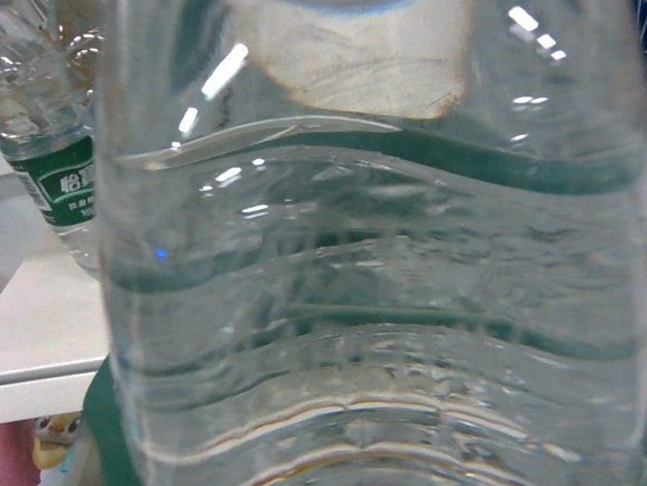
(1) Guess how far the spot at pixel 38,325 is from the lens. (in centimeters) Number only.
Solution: 34.4
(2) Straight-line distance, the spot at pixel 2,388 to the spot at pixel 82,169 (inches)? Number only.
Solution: 6.3
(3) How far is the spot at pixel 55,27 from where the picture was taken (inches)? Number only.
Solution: 10.7
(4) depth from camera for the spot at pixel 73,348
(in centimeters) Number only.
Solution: 31.8
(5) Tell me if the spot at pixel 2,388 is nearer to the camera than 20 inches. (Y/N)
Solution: Y.
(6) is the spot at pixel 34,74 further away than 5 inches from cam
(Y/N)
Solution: Y.
